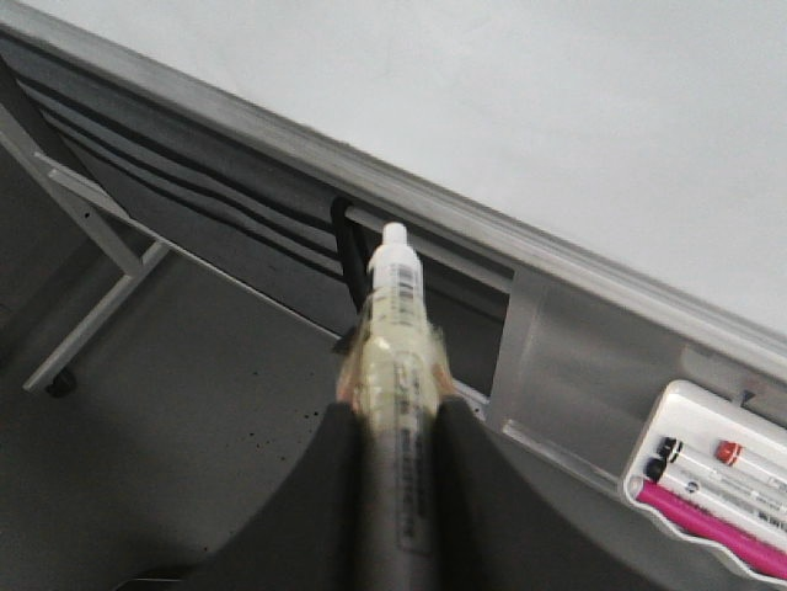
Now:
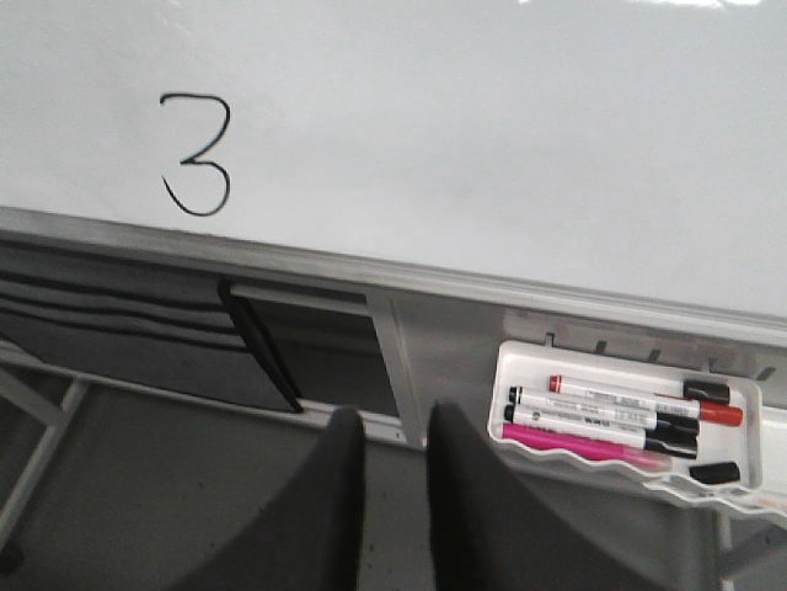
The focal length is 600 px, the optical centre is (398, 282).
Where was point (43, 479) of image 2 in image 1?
[111, 324]
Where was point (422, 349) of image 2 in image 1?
[556, 347]
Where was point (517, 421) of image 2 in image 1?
[663, 484]
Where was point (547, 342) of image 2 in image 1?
[736, 399]
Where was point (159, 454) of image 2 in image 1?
[223, 333]
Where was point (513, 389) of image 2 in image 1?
[670, 442]
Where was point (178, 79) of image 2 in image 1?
out of view
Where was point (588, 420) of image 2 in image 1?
[763, 516]
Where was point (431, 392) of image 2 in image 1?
[545, 393]
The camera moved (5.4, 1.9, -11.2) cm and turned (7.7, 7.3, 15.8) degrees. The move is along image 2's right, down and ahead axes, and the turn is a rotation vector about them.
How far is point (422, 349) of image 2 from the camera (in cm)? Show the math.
Match in image 1: (556, 347)
Lens distortion: small
Without the rotation = (556, 347) rotated by (-7.7, -7.3, -15.8) degrees = (502, 391)
Shift in x = 502 − 422 = 80 px
Pixels from centre = 502 − 398 = 104 px
Depth = (focal length × move right − pixels from centre × move ahead) / shift = (600 × 5.4 − 104 × (-11.2)) / 80 = (3240 − (-1164.8)) / 80 = 4404.8 / 80 = 55.1 cm
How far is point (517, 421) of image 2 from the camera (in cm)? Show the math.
Match in image 1: (663, 484)
Lens distortion: small
Without the rotation = (663, 484) rotated by (-7.7, -7.3, -15.8) degrees = (641, 493)
Shift in x = 641 − 517 = 124 px
Pixels from centre = 641 − 398 = 243 px
Depth = (focal length × move right − pixels from centre × move ahead) / shift = (600 × 5.4 − 243 × (-11.2)) / 124 = (3240 − (-2721.6)) / 124 = 5961.6 / 124 = 48.1 cm
